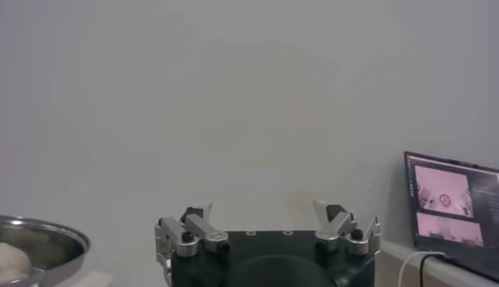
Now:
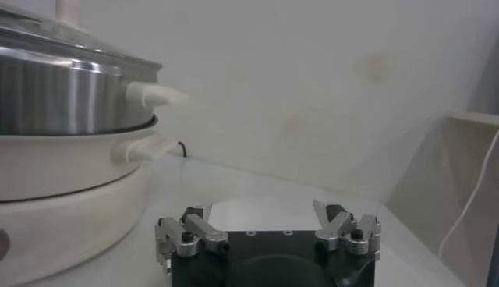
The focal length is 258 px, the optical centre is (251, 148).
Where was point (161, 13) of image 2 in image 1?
[110, 160]
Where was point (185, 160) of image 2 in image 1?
out of view
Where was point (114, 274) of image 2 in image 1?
out of view
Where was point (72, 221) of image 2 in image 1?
out of view
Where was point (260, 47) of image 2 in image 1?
[200, 188]
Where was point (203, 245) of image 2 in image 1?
on the gripper
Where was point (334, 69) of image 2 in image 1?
[266, 205]
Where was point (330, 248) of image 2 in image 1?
on the gripper
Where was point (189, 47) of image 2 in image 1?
[134, 188]
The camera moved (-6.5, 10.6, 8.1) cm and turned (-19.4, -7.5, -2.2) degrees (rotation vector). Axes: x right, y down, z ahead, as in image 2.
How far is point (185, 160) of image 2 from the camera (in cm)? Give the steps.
Match in image 1: out of view, so can't triangulate
Depth ≈ 65.3 cm
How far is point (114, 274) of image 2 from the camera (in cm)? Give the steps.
Match in image 1: out of view, so can't triangulate
Depth ≈ 27.3 cm
